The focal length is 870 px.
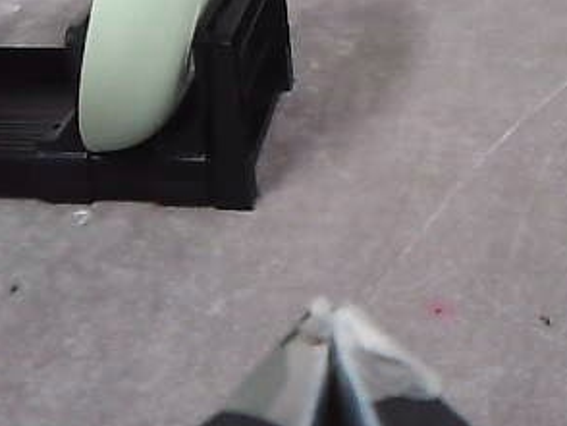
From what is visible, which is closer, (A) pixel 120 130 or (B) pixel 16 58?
(A) pixel 120 130

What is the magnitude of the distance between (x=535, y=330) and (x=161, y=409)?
5.01 inches

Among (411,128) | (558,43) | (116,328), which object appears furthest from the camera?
(558,43)

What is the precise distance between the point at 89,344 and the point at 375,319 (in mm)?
100

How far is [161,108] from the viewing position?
1.108 feet

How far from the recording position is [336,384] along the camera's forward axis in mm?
112

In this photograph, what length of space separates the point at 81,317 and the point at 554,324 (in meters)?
0.168

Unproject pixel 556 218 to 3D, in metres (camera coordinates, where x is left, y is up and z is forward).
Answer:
(-0.109, -0.002, 0.344)

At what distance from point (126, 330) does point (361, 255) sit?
0.092m

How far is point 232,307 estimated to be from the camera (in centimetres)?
31.9

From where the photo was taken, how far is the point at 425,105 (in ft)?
1.398

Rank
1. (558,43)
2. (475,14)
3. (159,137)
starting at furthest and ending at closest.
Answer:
1. (475,14)
2. (558,43)
3. (159,137)

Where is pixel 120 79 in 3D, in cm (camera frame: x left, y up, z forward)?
(5.7, 4.7, 30.5)

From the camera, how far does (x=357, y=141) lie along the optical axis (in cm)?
40.3

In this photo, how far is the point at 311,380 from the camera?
106mm

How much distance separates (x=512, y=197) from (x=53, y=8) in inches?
13.40

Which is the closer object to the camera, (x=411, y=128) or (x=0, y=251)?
(x=0, y=251)

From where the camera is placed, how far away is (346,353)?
113 mm

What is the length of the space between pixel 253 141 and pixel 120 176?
59 mm

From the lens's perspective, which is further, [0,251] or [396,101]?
[396,101]

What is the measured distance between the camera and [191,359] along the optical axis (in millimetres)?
301

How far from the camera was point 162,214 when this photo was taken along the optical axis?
0.369 meters

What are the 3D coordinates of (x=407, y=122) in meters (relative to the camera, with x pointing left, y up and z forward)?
(-0.060, 0.044, 0.414)
